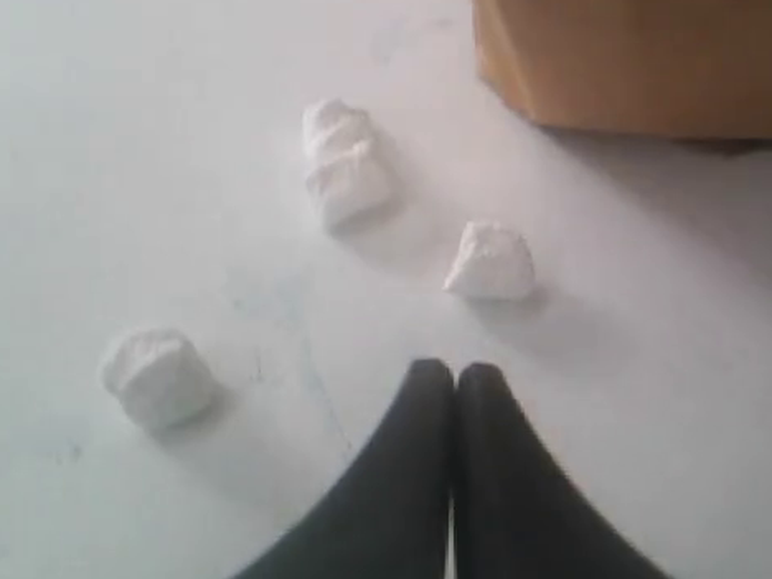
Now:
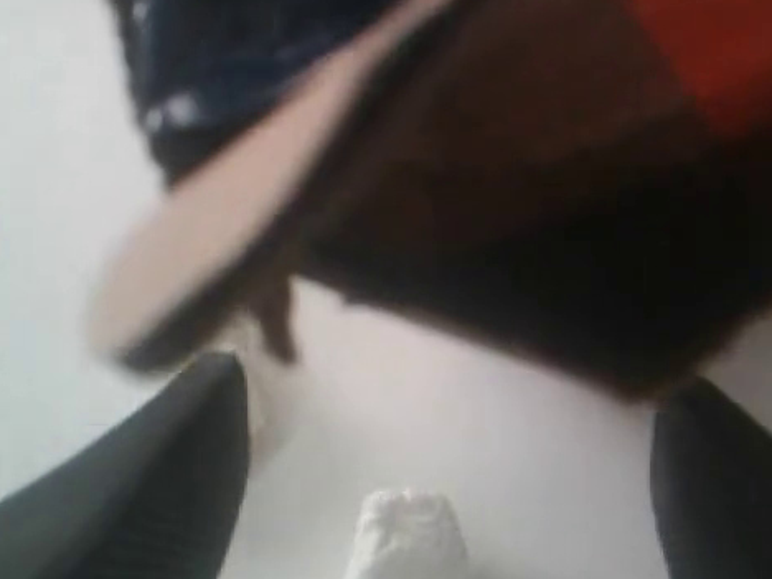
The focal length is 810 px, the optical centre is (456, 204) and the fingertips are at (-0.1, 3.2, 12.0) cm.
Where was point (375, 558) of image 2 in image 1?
[472, 257]
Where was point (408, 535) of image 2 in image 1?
[495, 247]
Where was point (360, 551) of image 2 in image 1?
[462, 255]
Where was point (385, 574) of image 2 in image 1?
[478, 269]
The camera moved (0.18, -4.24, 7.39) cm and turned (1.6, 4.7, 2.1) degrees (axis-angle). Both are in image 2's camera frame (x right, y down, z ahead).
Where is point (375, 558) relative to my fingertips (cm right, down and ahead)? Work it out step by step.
In image 1: (472, 257)
Lens distortion: small
Corrected for the turn = (472, 257) rotated by (-1.6, -4.7, -2.1) degrees = (408, 280)
Parallax in y = 280 - 558 = -278 px
Pixels from centre = 280 - 204 = 76 px
Depth = (focal length · move down - pixels from centre · move ahead) / parallax = (810 · (-4.24) - 76 · 7.39) / (-278) = (-3434.4 - 561.64) / (-278) = -3996.04 / (-278) = 14.4 cm
Right of the camera = (x - centre x) · depth / focal length = (375 - 456) · 14.4 / 810 = -1.4 cm
Down from the camera = (y - centre y) · depth / focal length = (558 - 204) · 14.4 / 810 = 6.3 cm
Offset = (right, down, depth) - fingertips = (-1.4, 6.3, 14.4) - (-0.1, 3.2, 12.0) = (-1.3, 3.1, 2.4) cm
Is that point where the fingertips would close? no
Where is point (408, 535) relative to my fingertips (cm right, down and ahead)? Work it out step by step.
In image 1: (495, 247)
Lens distortion: small
Corrected for the turn = (495, 247) rotated by (-1.6, -4.7, -2.1) degrees = (431, 269)
Parallax in y = 269 - 535 = -266 px
Pixels from centre = 269 - 204 = 65 px
Depth = (focal length · move down - pixels from centre · move ahead) / parallax = (810 · (-4.24) - 65 · 7.39) / (-266) = (-3434.4 - 480.35) / (-266) = -3914.75 / (-266) = 14.7 cm
Right of the camera = (x - centre x) · depth / focal length = (408 - 456) · 14.7 / 810 = -0.9 cm
Down from the camera = (y - centre y) · depth / focal length = (535 - 204) · 14.7 / 810 = 6.0 cm
Offset = (right, down, depth) - fingertips = (-0.9, 6.0, 14.7) - (-0.1, 3.2, 12.0) = (-0.8, 2.8, 2.7) cm
Is that point where the fingertips would close? no
